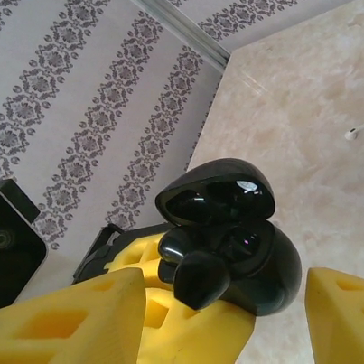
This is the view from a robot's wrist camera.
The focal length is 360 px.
Where does the white earbud at (351, 134) sit laterally compared with the fingertips? Right: 0.181 m
What's the approach-axis offset to the white earbud at (351, 134) from the fingertips? 0.389 m
